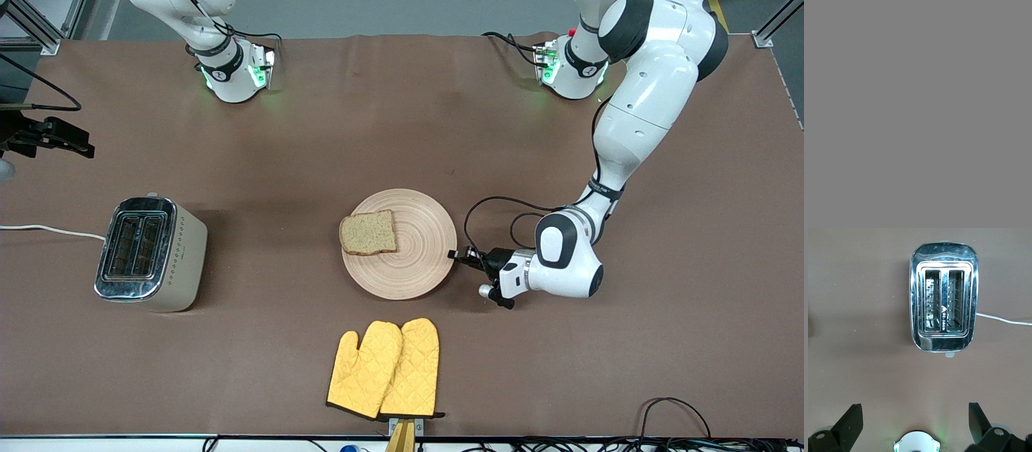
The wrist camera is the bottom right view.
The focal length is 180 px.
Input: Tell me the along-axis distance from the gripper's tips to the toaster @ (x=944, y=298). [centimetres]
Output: 26.2 cm
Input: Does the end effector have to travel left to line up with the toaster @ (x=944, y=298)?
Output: nope
